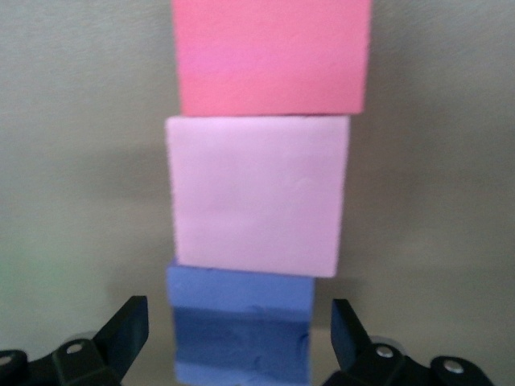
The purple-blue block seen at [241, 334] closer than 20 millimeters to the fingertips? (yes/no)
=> No.
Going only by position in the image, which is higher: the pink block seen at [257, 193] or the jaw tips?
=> The pink block seen at [257, 193].
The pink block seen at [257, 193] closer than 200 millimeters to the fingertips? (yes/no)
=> Yes.
